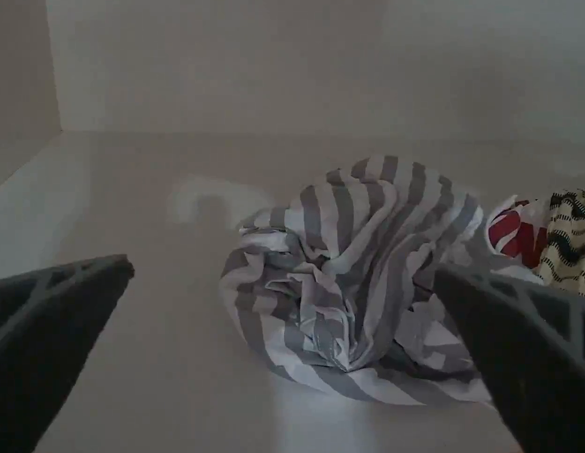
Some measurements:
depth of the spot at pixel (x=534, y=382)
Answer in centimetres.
About 7.9 cm.
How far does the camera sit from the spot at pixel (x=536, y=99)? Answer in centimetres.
Somewhere near 69.9 cm.
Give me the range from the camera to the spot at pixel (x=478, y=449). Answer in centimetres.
Close to 27.9 cm.
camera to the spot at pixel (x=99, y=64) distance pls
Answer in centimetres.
It's roughly 62.3 cm from the lens.
